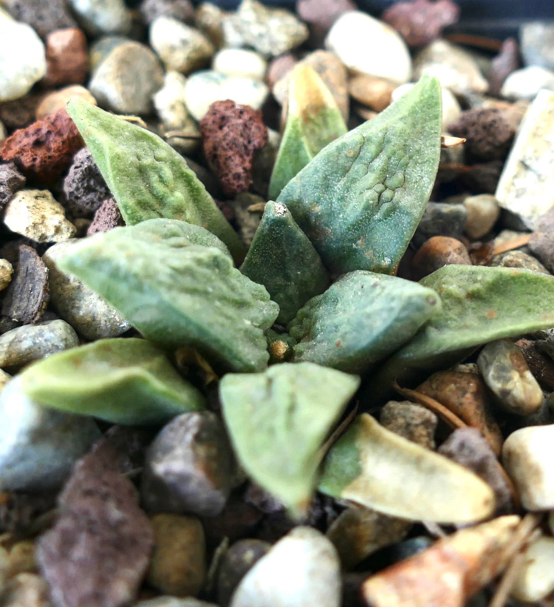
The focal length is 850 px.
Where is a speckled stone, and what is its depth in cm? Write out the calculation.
Position in the image: (80, 301)
Edges: (44, 254), (109, 336)
Span in the image = sqrt((109 - 44)^2 + (336 - 254)^2) = 105 px
Real span ≈ 1.1 cm
Depth = focal length * real span / span in the image = 850 * 1.1 / 105 = 8.9 cm
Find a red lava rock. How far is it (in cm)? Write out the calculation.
Position in the image: (232, 142)
Edges: (228, 99), (234, 195)
Span in the image = sqrt((234 - 228)^2 + (195 - 99)^2) = 96 px
Real span ≈ 1.2 cm
Depth = focal length * real span / span in the image = 850 * 1.2 / 96 = 10.6 cm
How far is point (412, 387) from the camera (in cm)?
9.1
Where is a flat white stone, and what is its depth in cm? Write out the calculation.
Position in the image: (222, 90)
Edges: (184, 93), (268, 90)
Span in the image = sqrt((268 - 184)^2 + (93 - 90)^2) = 84 px
Real span ≈ 1.1 cm
Depth = focal length * real span / span in the image = 850 * 1.1 / 84 = 11.1 cm
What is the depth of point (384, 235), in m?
0.092
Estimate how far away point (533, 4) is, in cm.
13.1
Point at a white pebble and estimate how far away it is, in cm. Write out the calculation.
Position in the image: (370, 46)
Edges: (332, 25), (411, 71)
Span in the image = sqrt((411 - 332)^2 + (71 - 25)^2) = 91 px
Real span ≈ 1.3 cm
Depth = focal length * real span / span in the image = 850 * 1.3 / 91 = 12.1 cm
